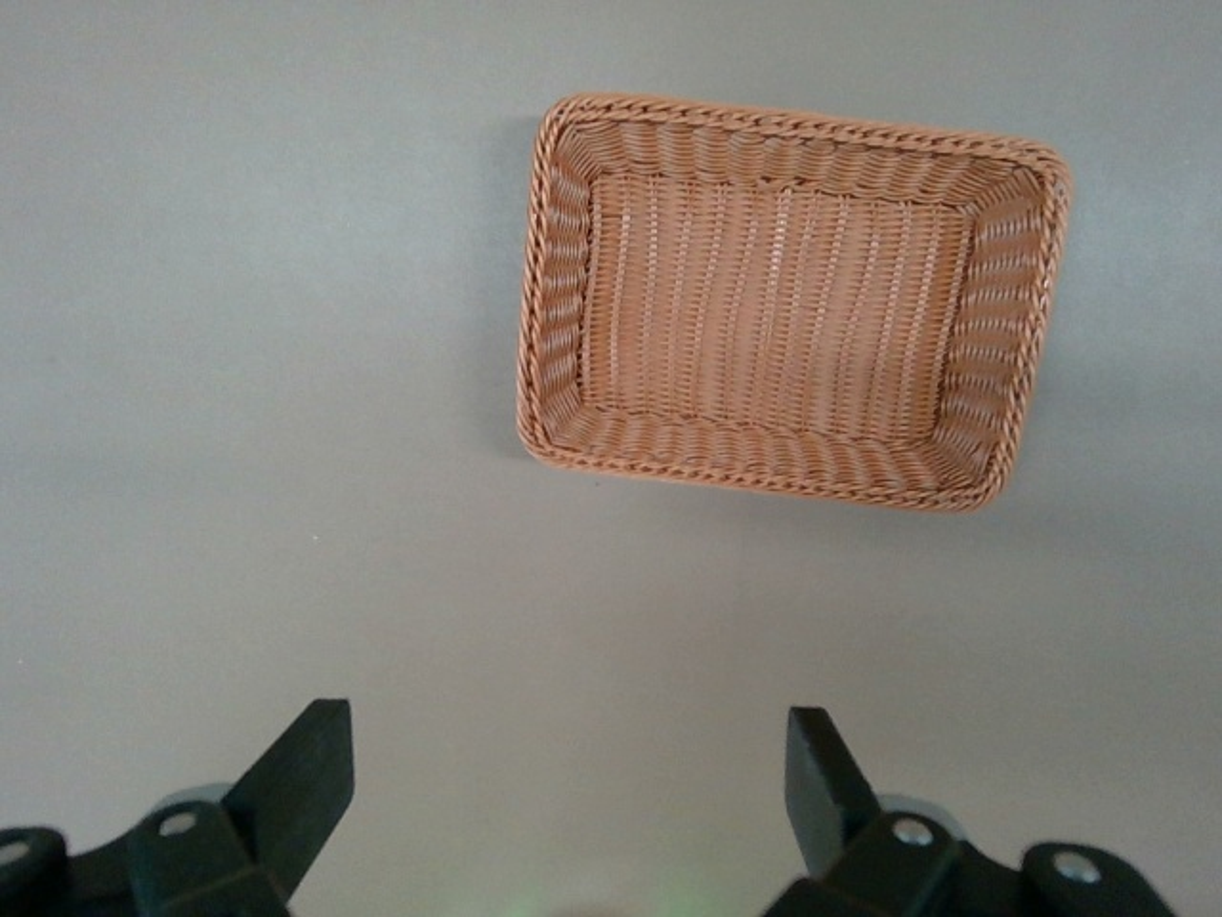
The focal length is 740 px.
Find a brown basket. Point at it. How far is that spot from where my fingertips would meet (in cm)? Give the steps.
Where the fingertips would meet: pixel (570, 746), depth: about 16.4 cm
Brown basket: pixel (778, 300), depth: about 54.7 cm
Forward = object depth - fingertip depth = 54.7 - 16.4 = 38.3 cm
Right of the fingertips: about 13.0 cm
Down from the fingertips: about -18.5 cm
Distance = sqrt(forward^2 + right^2 + down^2) = sqrt(38.3^2 + 13.0^2 + (-18.5)^2) = 44.5 cm
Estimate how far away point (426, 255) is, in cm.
55.0
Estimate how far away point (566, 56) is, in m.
0.515
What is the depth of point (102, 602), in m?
0.624
